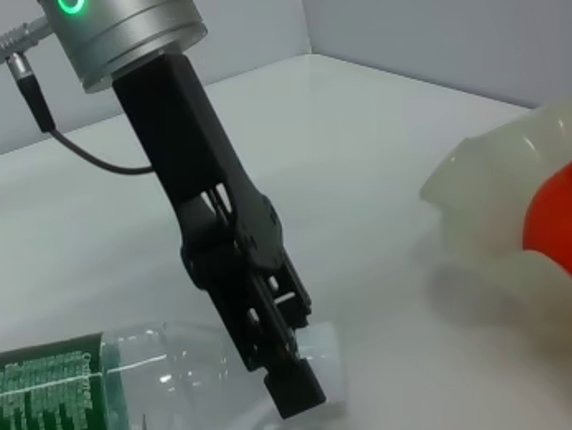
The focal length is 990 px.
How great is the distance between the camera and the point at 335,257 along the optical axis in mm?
579

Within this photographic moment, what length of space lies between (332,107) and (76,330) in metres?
0.357

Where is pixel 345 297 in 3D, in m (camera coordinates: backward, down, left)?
(-0.534, 0.044, -0.031)

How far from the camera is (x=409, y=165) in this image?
684 millimetres

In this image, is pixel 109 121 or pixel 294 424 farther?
pixel 109 121

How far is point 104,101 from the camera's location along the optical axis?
3.063ft

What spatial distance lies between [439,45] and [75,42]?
498mm

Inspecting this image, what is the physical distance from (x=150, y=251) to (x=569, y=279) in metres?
0.306

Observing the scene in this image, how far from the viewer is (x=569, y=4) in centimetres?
66.0

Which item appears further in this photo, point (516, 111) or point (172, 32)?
point (516, 111)

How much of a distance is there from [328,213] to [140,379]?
257mm

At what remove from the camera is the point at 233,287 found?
36.5 centimetres

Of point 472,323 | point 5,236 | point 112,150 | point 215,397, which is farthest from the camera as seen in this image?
point 112,150

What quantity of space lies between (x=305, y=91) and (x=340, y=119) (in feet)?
0.315

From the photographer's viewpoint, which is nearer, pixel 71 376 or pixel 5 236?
pixel 71 376

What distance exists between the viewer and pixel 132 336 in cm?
42.1

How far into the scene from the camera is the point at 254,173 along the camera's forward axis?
0.728 metres

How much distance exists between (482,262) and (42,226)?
0.375m

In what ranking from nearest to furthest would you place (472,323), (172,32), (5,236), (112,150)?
(172,32)
(472,323)
(5,236)
(112,150)

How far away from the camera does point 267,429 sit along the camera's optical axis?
0.437m

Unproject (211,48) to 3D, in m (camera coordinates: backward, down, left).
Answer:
(-0.964, -0.162, 0.072)

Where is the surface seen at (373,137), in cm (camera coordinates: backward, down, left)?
(-74.9, -5.8, -6.5)

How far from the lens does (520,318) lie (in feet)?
1.588
